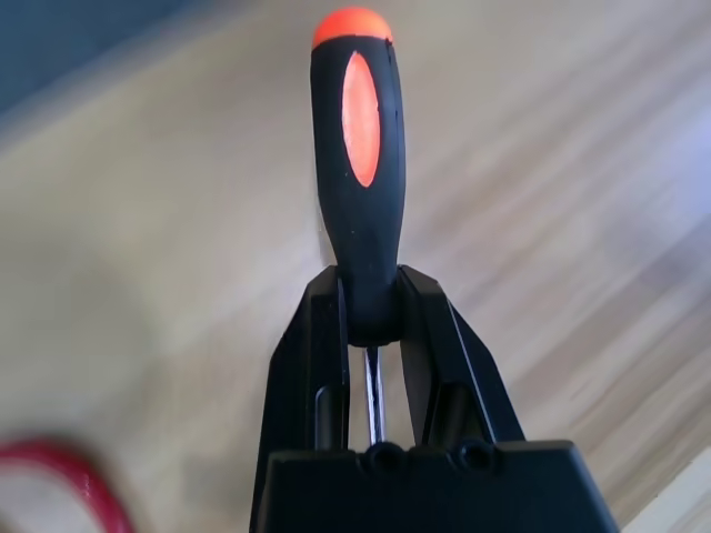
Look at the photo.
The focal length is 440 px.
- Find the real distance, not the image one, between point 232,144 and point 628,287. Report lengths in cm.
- 15.1 cm
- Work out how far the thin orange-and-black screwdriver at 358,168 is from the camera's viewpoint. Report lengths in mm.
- 116 mm
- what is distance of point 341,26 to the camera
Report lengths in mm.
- 115 mm
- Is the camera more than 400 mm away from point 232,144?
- no
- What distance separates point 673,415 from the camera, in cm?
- 14.0 cm
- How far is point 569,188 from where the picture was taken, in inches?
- 6.2 in
